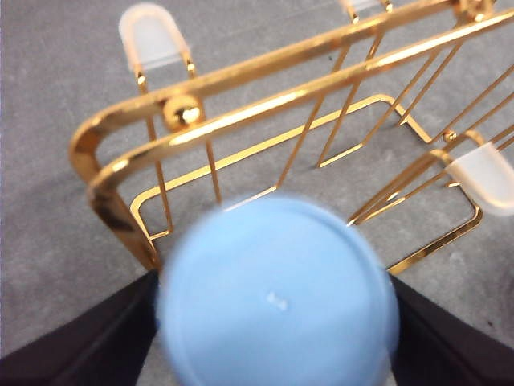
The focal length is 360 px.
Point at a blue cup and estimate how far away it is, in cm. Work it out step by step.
Location: (277, 297)
Edge pixels: (161, 291), (393, 291)
Apparent span = 393 - 161 = 232 px
True span ~ 5.9 cm
Distance from the camera = focal length * true span / apparent span = 360 * 5.9 / 232 = 9.2 cm
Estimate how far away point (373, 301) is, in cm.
9.4
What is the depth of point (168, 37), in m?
0.13
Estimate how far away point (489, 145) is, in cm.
12.3
